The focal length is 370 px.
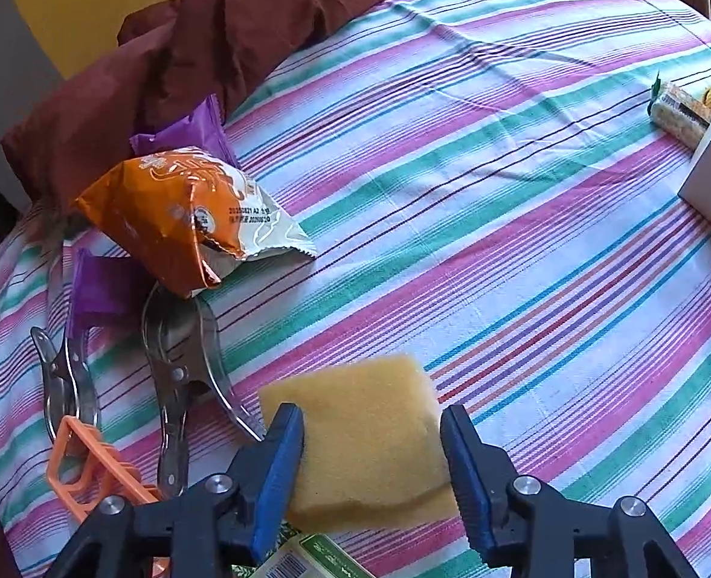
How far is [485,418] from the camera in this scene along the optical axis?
141 millimetres

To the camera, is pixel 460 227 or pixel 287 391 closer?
pixel 287 391

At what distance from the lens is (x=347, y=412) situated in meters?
0.117

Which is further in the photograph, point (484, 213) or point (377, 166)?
point (377, 166)

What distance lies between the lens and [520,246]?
0.553 feet

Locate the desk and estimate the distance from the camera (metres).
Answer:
[492, 147], 0.195 metres

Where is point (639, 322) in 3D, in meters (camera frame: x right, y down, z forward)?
(0.135, 0.014, 0.139)

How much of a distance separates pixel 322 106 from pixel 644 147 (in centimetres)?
22.1

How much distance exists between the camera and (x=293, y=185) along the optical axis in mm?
214

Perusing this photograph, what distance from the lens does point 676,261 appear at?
0.470 ft

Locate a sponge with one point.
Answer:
(365, 436)

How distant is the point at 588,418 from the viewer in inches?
5.10

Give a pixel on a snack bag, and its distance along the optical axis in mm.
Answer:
(178, 219), 138 mm

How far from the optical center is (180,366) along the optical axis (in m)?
0.161

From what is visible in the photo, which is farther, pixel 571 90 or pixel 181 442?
pixel 571 90

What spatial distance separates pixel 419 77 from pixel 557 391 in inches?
8.62

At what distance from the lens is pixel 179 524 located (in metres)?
0.058

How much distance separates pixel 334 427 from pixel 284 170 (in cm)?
16.3

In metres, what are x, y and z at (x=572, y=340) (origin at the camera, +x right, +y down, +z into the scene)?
(0.097, 0.022, 0.145)

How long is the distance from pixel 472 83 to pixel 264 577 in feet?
0.975
